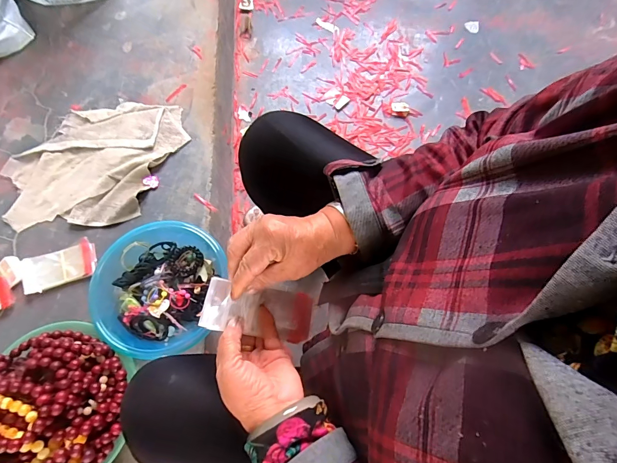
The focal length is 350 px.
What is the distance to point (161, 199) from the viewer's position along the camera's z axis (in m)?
0.713

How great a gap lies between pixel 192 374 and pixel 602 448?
41.7 centimetres

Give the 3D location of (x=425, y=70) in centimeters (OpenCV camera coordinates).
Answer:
(36.2, -49.8, 106.5)

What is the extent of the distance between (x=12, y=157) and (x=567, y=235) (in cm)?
95.2

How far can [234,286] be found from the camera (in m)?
0.347

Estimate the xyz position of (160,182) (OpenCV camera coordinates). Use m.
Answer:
(-0.312, -0.103, 0.727)

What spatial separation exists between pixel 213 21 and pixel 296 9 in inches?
16.90

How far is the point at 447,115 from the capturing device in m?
1.009

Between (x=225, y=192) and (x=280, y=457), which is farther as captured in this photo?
(x=225, y=192)

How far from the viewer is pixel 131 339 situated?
1.889 feet

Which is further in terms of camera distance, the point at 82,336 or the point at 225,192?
the point at 225,192

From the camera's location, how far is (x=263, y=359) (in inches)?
14.65

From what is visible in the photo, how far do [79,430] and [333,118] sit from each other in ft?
2.913

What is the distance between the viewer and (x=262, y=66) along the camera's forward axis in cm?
107.8

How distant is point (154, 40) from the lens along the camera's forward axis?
86.2 centimetres

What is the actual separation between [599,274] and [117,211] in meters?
0.747

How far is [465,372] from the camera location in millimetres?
189

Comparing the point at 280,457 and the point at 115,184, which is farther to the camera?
the point at 115,184

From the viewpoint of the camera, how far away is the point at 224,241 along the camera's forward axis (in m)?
0.793

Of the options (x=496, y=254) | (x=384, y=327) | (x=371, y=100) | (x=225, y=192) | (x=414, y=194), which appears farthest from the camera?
(x=371, y=100)

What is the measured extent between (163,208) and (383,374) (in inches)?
23.44

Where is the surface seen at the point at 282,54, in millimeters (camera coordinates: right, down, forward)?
(-81, -560, 1091)

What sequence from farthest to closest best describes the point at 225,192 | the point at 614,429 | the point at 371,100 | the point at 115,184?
1. the point at 371,100
2. the point at 225,192
3. the point at 115,184
4. the point at 614,429
